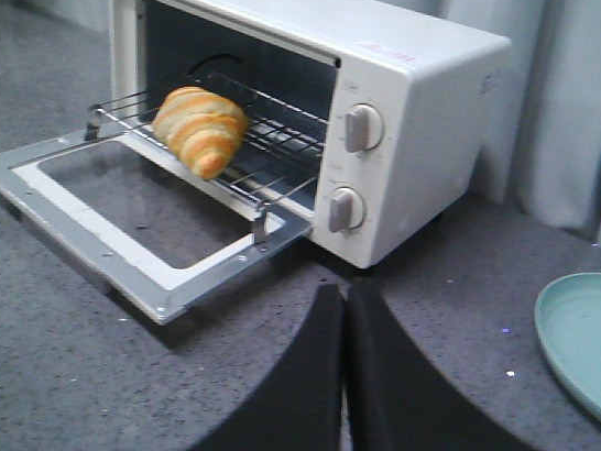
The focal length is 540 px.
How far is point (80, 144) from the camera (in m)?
0.56
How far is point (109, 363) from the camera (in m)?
0.38
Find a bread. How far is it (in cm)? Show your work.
Pixel: (198, 123)
Edges: (163, 103), (235, 152)
Size in pixels = sqrt((235 - 163)^2 + (152 - 103)^2) = 87 px
Real size: about 8.4 cm
Depth = focal length * real size / size in pixels = 540 * 8.4 / 87 = 52.1 cm
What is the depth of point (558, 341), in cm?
45.8
